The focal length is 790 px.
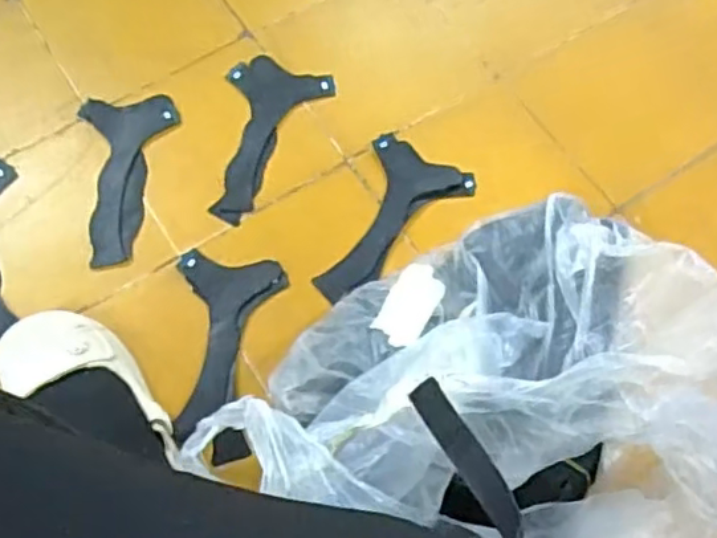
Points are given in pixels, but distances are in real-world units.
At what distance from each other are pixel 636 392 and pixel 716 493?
11.9cm

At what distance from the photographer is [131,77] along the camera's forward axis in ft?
2.79

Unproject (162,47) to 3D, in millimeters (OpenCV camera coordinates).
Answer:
(-215, -243, 866)

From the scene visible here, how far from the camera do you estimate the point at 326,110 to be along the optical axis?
2.771 feet

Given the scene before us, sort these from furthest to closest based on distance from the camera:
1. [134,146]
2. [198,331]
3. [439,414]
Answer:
1. [134,146]
2. [198,331]
3. [439,414]

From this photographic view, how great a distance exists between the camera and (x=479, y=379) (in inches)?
22.26

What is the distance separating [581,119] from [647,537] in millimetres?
458

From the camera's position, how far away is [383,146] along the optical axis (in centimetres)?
82.9

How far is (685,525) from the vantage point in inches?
23.01

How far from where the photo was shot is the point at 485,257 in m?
0.75

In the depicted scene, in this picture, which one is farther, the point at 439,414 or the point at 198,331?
the point at 198,331

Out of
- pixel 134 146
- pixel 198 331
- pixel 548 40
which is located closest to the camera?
pixel 198 331

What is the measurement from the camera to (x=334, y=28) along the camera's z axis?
0.89 metres

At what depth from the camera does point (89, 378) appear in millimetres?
659

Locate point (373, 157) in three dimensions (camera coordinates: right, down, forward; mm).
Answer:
(15, -116, 823)

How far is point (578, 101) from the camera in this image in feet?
2.85

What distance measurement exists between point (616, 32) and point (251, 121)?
1.418 feet

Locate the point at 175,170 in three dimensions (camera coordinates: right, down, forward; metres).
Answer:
(-0.186, -0.100, 0.804)

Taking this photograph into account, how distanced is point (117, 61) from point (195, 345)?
339 millimetres

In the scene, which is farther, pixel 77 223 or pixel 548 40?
pixel 548 40

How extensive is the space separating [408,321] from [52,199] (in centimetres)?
38.3

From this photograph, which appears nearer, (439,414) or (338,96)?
(439,414)

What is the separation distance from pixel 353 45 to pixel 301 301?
0.999ft
